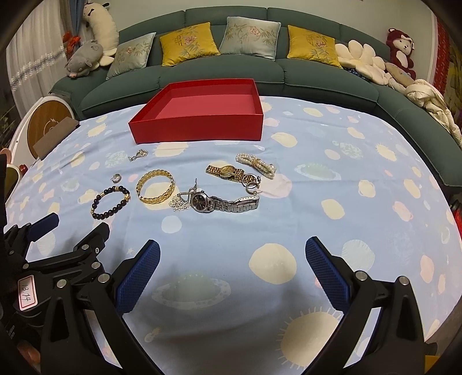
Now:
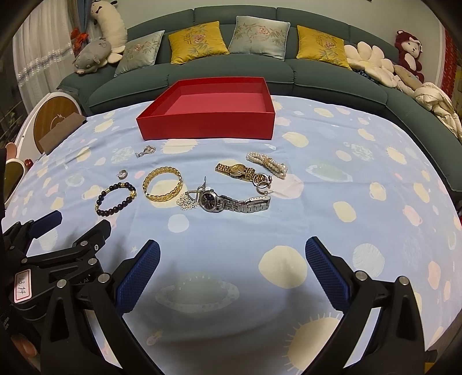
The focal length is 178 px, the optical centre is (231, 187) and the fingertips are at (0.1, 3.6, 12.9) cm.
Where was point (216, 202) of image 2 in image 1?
[207, 203]
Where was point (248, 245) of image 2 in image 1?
[239, 244]
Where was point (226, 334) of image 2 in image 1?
[220, 329]
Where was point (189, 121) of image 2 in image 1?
[180, 125]
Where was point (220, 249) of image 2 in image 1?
[212, 248]
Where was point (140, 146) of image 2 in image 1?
[133, 150]
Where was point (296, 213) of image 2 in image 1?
[284, 212]
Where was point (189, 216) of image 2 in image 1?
[181, 217]
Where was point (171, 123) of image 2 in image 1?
[162, 127]
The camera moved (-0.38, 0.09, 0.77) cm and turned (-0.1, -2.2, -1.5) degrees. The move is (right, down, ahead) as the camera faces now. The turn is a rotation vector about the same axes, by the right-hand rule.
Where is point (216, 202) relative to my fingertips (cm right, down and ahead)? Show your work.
Match in image 1: (207, 203)
Lens distortion: small
Without the rotation = (207, 203) rotated by (0.1, 2.2, 1.5) degrees = (214, 202)
Shift in x = 214 - 216 = -2 px, too small to triangulate
Estimated depth ≈ 19.3 cm
Right of the camera = (x - centre x) · depth / focal length = (216 - 231) · 19.3 / 178 = -1.6 cm
Down from the camera = (y - centre y) · depth / focal length = (202 - 187) · 19.3 / 178 = 1.6 cm
From the fingertips = (right, down, depth) - fingertips = (-1.6, 1.6, 19.3) - (0.1, 3.6, 12.9) = (-1.7, -2.0, 6.4) cm
Is that point where the fingertips would close? no
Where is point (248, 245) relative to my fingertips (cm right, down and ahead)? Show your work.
Match in image 1: (239, 244)
Lens distortion: small
Without the rotation = (239, 244) rotated by (0.1, 2.2, 1.5) degrees = (244, 244)
Shift in x = 244 - 248 = -4 px, too small to triangulate
Estimated depth ≈ 16.8 cm
Right of the camera ≈ 1.7 cm
Down from the camera ≈ 5.7 cm
From the fingertips = (right, down, depth) - fingertips = (1.7, 5.7, 16.8) - (0.1, 3.6, 12.9) = (1.6, 2.1, 3.9) cm
Is that point where the fingertips would close? no
